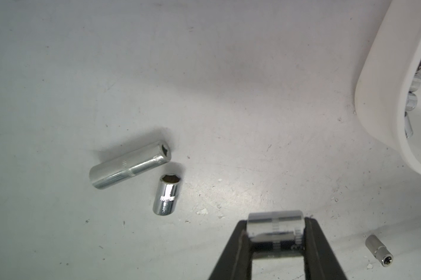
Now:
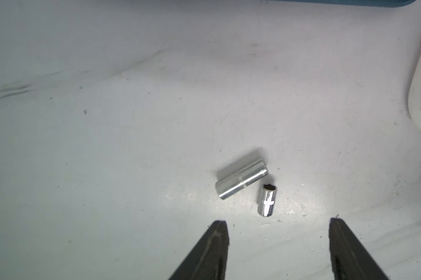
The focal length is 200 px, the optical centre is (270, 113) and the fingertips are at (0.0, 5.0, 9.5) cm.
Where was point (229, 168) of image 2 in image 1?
[118, 149]
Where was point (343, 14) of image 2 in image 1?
out of view
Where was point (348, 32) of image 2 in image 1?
out of view
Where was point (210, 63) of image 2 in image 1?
[94, 6]
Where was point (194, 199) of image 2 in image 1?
[65, 185]
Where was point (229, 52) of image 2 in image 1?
out of view
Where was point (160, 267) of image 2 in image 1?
[13, 270]
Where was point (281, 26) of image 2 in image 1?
out of view
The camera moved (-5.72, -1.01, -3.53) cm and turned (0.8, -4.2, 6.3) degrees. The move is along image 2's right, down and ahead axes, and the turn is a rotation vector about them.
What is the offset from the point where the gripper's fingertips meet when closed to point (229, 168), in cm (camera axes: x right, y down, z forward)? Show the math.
Same point in image 1: (118, 149)
Lens distortion: small
With the camera's turn undone = (118, 149) rotated by (-0.8, 4.2, -6.3) degrees = (144, 165)
Disparity in x = 144 - 229 = -85 px
Pixels from centre = 144 - 270 = -126 px
Depth = (focal length * move right - pixels from centre * move ahead) / disparity = (200 * (-5.72) - (-126) * (-3.53)) / (-85) = (-1144 - 444.78) / (-85) = -1588.78 / (-85) = 18.7 cm
Right of the camera ~ -3.8 cm
Down from the camera ~ 4.7 cm
From the fingertips = (right, down, depth) - fingertips = (-3.8, 4.7, 18.7) - (0.0, 5.0, 9.5) = (-3.8, -0.3, 9.2) cm
Would closing now pinch that exact spot? no
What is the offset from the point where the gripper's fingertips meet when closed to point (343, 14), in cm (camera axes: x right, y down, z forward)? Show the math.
Same point in image 1: out of view, so can't triangulate
Depth ~ 18.6 cm
Right of the camera ~ 6.8 cm
Down from the camera ~ -8.7 cm
From the fingertips = (right, down, depth) - fingertips = (6.8, -8.7, 18.6) - (0.0, 5.0, 9.5) = (6.8, -13.7, 9.1) cm
Would closing now pinch that exact spot? no
